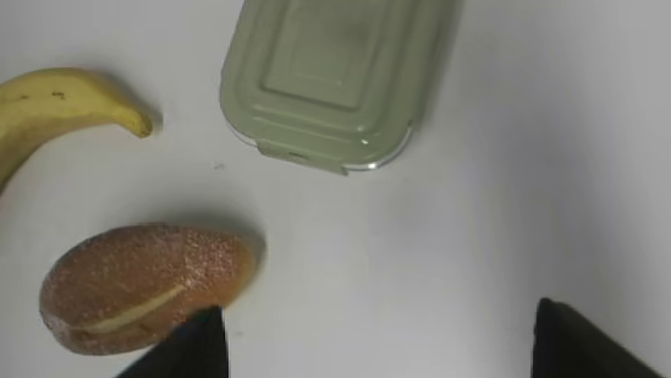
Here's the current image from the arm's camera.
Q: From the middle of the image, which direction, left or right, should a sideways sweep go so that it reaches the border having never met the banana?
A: Right.
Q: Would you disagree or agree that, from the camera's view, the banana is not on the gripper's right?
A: Agree.
